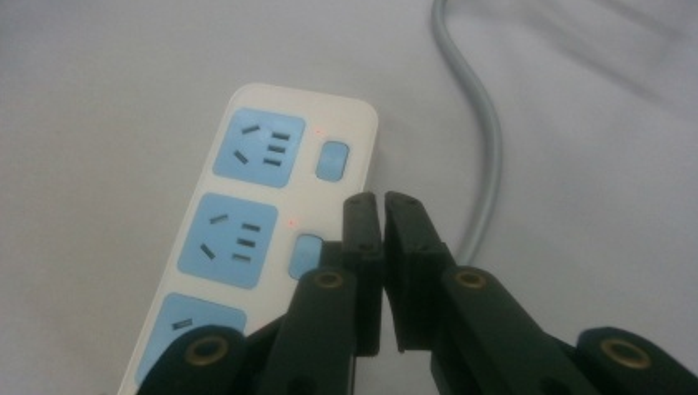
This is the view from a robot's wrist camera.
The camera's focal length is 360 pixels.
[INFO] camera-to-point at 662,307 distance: 155 mm
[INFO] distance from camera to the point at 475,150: 182 mm
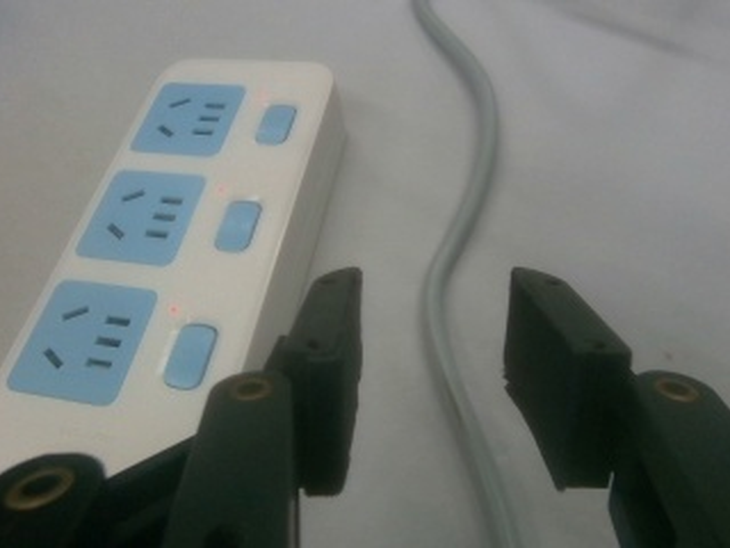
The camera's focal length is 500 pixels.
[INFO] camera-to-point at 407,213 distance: 183 mm
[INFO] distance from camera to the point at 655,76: 196 mm
